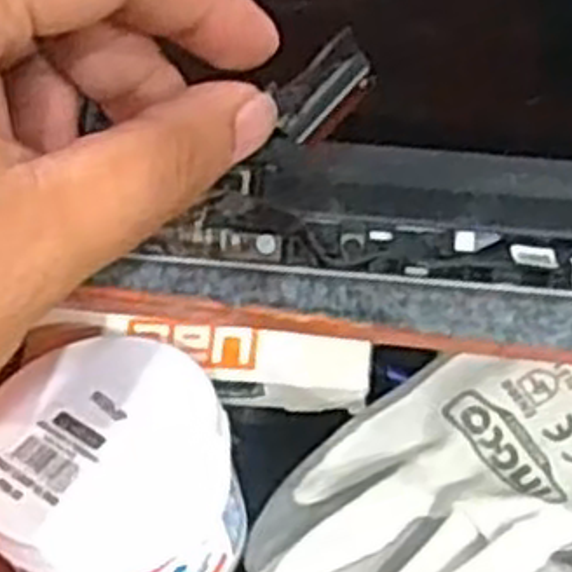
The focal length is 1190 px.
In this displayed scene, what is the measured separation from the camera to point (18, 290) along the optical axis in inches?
7.46

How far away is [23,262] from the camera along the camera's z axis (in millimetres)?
190

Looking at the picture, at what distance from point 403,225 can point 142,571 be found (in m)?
0.14

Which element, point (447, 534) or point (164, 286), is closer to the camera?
point (164, 286)

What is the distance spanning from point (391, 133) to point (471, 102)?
0.07 meters

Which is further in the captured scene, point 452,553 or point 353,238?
point 452,553

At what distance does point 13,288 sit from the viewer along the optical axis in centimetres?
18.9

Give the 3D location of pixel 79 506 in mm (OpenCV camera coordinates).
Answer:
(-59, 62, 346)

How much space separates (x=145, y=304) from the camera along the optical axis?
0.28 meters

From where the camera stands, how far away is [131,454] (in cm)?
35.6

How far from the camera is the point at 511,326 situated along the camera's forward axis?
27.5cm

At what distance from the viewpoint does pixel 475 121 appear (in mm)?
934

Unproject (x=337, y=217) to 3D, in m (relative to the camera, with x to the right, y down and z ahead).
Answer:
(0.012, -0.016, 0.276)

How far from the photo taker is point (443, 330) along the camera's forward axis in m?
0.28

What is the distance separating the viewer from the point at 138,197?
0.677 ft

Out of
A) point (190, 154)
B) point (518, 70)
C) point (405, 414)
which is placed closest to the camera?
point (190, 154)

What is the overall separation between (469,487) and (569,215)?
0.13 metres

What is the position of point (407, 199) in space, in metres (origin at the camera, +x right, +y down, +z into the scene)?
(0.028, -0.020, 0.277)

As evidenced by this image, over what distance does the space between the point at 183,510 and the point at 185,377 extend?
0.129 ft

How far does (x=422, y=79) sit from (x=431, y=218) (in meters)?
0.64

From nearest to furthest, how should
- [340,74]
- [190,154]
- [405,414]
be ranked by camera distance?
[190,154]
[340,74]
[405,414]

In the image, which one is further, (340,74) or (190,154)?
(340,74)

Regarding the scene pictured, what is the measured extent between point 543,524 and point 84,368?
5.86 inches
